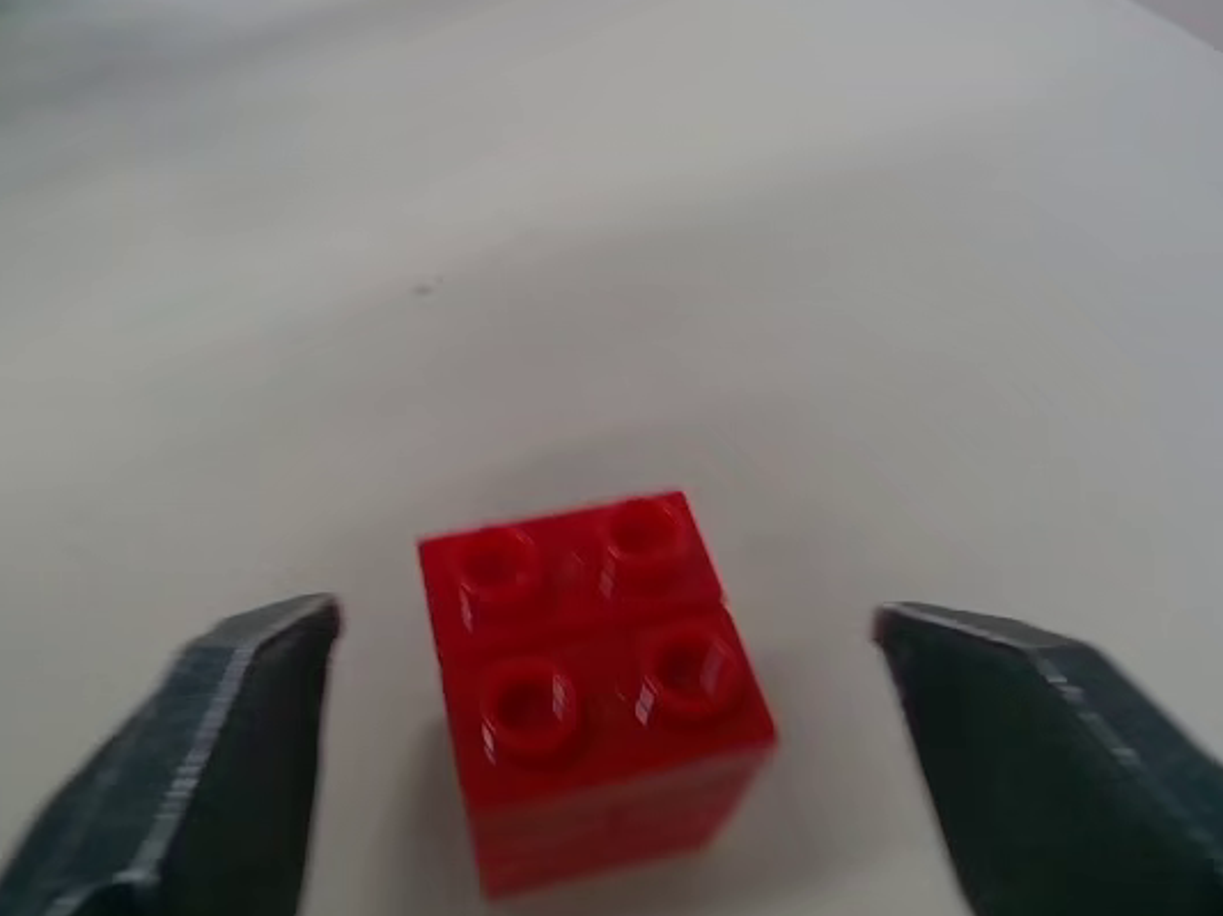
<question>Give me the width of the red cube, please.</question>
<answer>1.3 inches</answer>
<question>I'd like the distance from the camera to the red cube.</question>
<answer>3.8 inches</answer>
